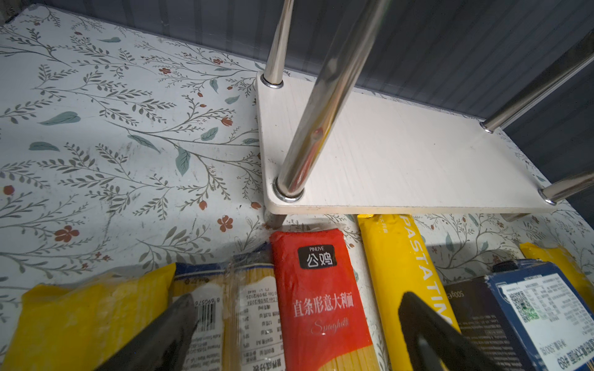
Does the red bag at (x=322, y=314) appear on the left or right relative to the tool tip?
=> right
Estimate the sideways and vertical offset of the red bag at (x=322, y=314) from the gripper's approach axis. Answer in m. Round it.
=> right by 0.02, down by 0.08
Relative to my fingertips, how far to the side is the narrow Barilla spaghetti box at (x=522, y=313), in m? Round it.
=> right by 0.21
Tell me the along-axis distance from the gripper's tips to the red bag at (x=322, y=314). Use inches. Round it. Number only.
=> 2
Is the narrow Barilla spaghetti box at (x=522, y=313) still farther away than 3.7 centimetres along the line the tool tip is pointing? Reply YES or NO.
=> YES
